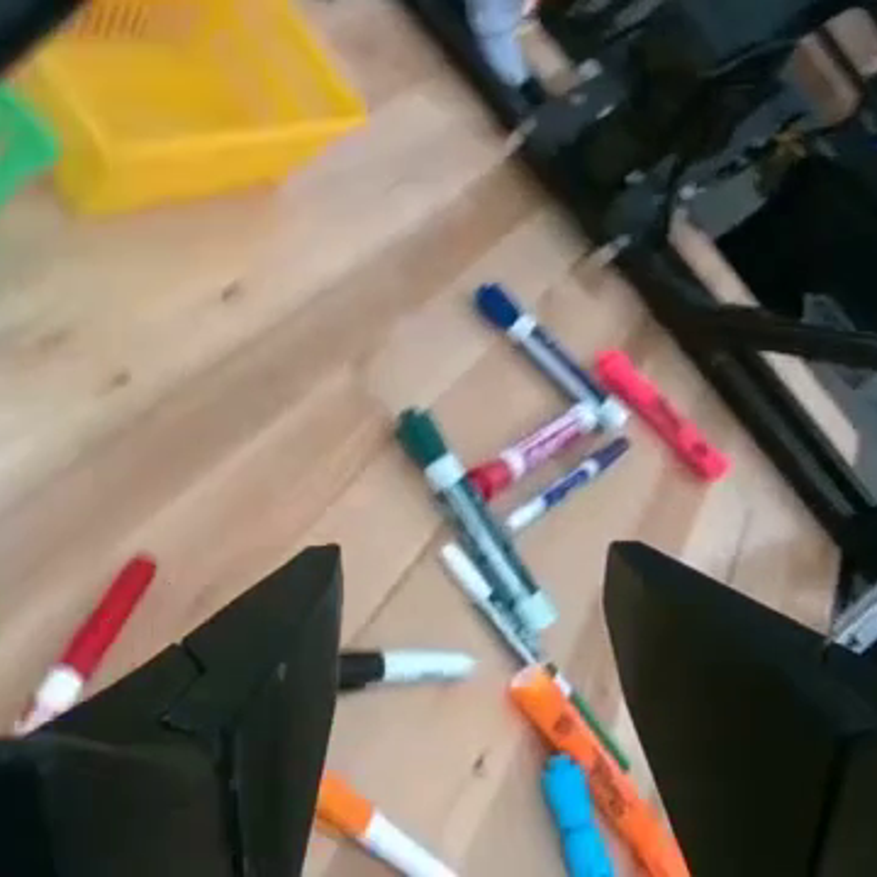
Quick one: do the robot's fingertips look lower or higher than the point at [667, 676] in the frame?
The robot's fingertips are higher in the frame.
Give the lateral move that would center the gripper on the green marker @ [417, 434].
It's 0.7 centimeters to the left.
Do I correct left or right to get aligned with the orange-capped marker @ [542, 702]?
From what I can see, right.
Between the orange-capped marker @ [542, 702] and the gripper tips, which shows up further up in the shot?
In the shot, the gripper tips appear further up.
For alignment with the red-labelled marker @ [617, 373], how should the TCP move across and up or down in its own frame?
Shift 12.4 centimeters to the right and 7.6 centimeters down.
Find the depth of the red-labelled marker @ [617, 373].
I'd estimate 51.7 centimeters.
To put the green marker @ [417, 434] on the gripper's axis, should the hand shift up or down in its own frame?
In the gripper's own frame, the vertical direction toward the green marker @ [417, 434] is down.
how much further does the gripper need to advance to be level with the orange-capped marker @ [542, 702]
The orange-capped marker @ [542, 702]: 19.5 centimeters.
